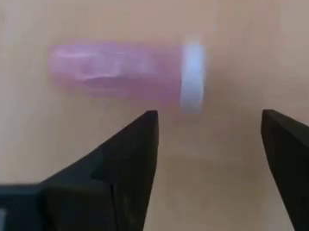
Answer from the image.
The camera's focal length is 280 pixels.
**For alignment with the purple bottle at 125,74, is a left correction of the hand required? Reply YES or NO.**
YES

**Question for the scene: gripper goes 1 cm ahead in its facing direction — is the purple bottle at 125,74 still beyond it? Reply YES or NO.**
YES

